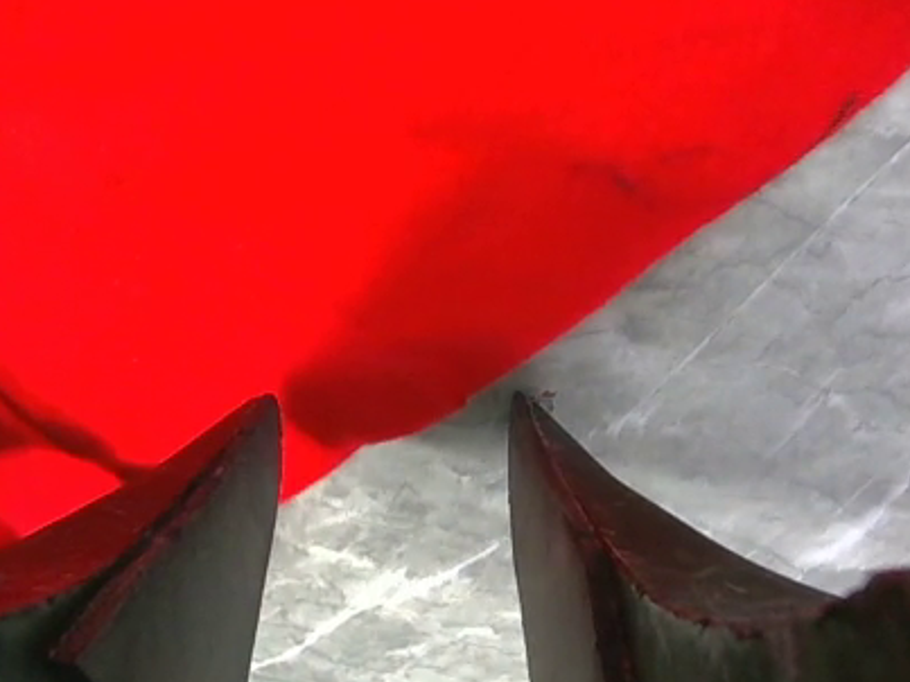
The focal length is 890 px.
the red fabric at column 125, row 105 camera depth	5 inches
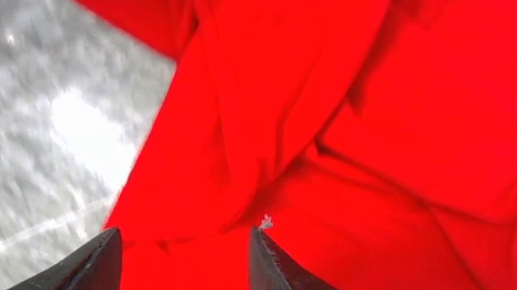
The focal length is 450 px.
the red cloth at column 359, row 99 camera depth	9 inches
